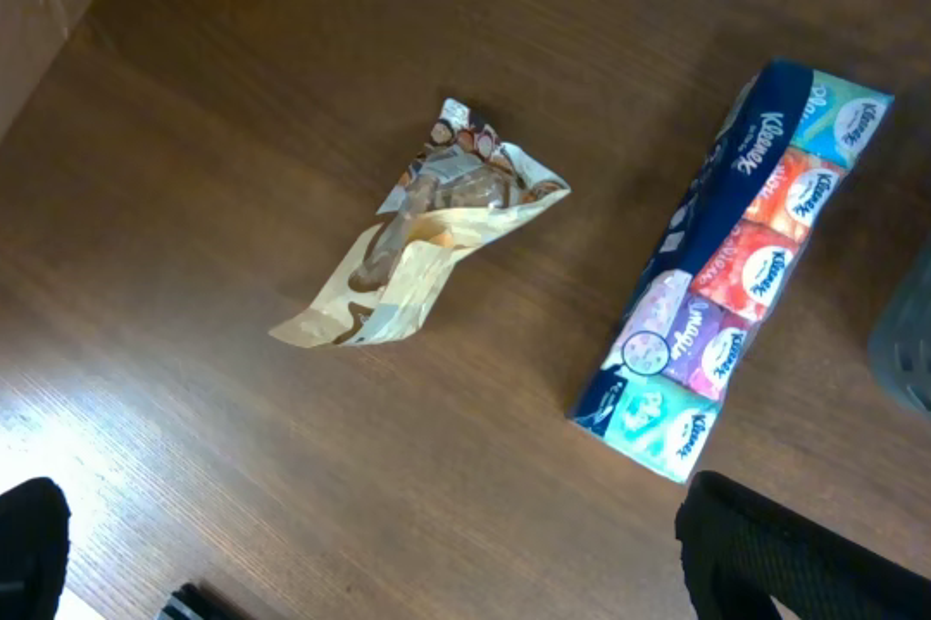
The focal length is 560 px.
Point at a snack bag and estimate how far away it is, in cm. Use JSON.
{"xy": [476, 188], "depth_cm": 35.8}
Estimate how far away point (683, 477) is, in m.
0.331
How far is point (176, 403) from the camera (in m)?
0.440
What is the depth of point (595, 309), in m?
0.401
